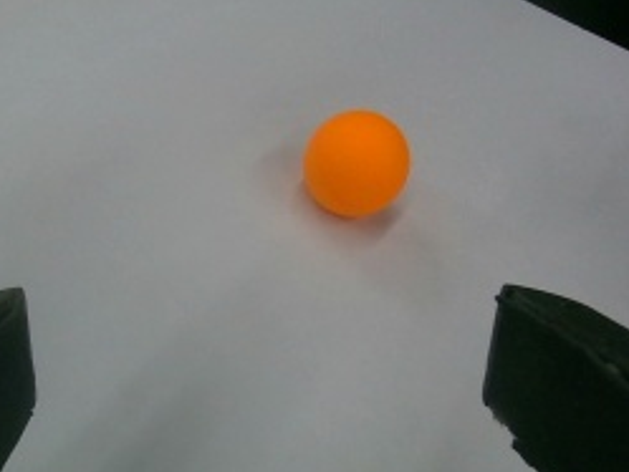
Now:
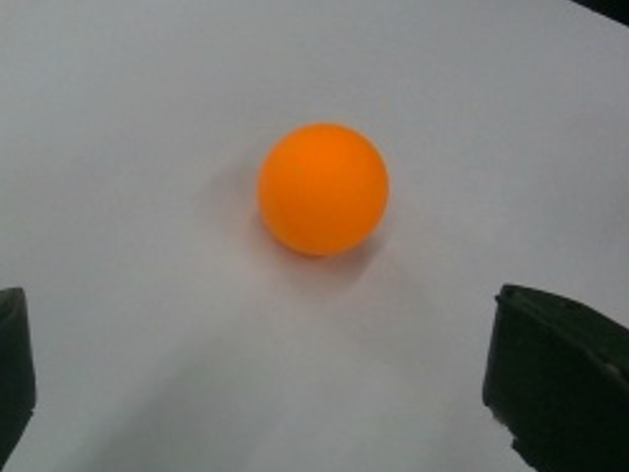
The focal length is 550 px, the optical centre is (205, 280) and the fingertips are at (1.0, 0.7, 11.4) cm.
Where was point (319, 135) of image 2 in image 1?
[356, 119]
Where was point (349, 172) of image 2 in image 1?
[381, 148]
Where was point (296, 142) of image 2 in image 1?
[337, 124]
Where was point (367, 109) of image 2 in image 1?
[389, 106]
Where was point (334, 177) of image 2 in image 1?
[369, 152]
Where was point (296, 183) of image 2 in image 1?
[338, 156]
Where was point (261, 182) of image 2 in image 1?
[307, 156]
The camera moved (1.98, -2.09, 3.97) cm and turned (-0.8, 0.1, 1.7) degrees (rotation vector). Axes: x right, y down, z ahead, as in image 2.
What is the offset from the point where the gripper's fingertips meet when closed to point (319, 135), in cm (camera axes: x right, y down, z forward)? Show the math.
In image 1: (356, 119)
Lens distortion: small
With the camera's turn undone = (356, 119) rotated by (0.8, -0.1, -1.7) degrees = (351, 106)
Disparity in x = 351 - 319 = 32 px
Pixels from centre = 351 - 205 = 146 px
Depth = (focal length · move right - pixels from centre · move ahead) / disparity = (550 · 1.98 - 146 · 3.97) / 32 = (1089 - 579.62) / 32 = 509.38 / 32 = 15.9 cm
Right of the camera = (x - centre x) · depth / focal length = (319 - 205) · 15.9 / 550 = 3.3 cm
Down from the camera = (y - centre y) · depth / focal length = (135 - 280) · 15.9 / 550 = -4.2 cm
Offset = (right, down, depth) - fingertips = (3.3, -4.2, 15.9) - (1.0, 0.7, 11.4) = (2.3, -4.9, 4.5) cm
Between the fingers? no
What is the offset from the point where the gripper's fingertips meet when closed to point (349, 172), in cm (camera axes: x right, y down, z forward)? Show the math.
In image 1: (381, 148)
Lens distortion: small
With the camera's turn undone = (381, 148) rotated by (0.8, -0.1, -1.7) degrees = (376, 135)
Disparity in y = 135 - 172 = -37 px
Pixels from centre = 135 - 280 = -145 px
Depth = (focal length · move down - pixels from centre · move ahead) / disparity = (550 · (-2.09) - (-145) · 3.97) / (-37) = (-1149.5 - (-575.65)) / (-37) = -573.85 / (-37) = 15.5 cm
Right of the camera = (x - centre x) · depth / focal length = (349 - 205) · 15.5 / 550 = 4.1 cm
Down from the camera = (y - centre y) · depth / focal length = (172 - 280) · 15.5 / 550 = -3.0 cm
Offset = (right, down, depth) - fingertips = (4.1, -3.0, 15.5) - (1.0, 0.7, 11.4) = (3.1, -3.7, 4.1) cm
Between the fingers? no
